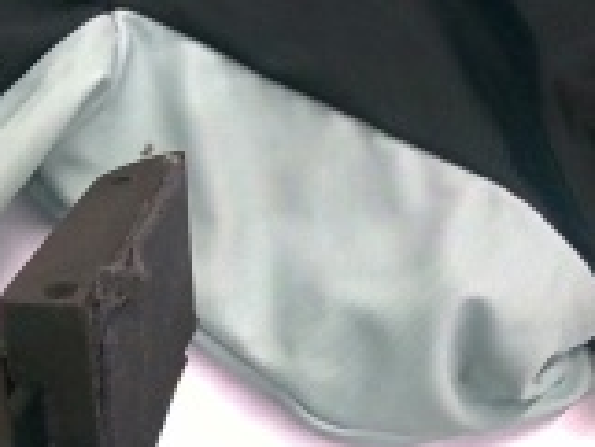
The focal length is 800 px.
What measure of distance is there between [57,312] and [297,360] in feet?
0.347

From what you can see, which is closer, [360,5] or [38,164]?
[38,164]

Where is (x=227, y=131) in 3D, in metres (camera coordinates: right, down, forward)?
(-0.016, -0.022, 0.188)

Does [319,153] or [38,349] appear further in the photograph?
[319,153]

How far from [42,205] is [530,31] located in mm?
150

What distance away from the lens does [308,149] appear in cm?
18.9

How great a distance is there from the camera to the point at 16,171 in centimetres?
15.9

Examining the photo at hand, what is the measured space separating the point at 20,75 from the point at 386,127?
0.273 ft

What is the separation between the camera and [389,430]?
0.179m

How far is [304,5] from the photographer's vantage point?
0.658ft

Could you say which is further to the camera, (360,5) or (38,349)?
(360,5)

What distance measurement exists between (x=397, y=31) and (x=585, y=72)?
0.068 metres

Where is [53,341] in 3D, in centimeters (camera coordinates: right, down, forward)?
(-2.1, 1.0, 7.1)

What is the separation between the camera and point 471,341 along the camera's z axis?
0.181 m

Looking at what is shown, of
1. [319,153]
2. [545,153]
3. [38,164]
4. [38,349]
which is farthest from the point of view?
[545,153]

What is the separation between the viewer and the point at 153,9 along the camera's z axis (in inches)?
7.66

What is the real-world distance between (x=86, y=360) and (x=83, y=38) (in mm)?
124

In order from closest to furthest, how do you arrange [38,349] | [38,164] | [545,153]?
[38,349] → [38,164] → [545,153]

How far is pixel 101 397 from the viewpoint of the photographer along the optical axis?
0.241 feet

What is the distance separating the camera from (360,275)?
180 millimetres

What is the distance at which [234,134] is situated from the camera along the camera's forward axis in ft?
0.616

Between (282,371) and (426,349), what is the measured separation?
33 mm

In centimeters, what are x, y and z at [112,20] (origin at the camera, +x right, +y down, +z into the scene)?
(-4.4, -4.8, 19.1)
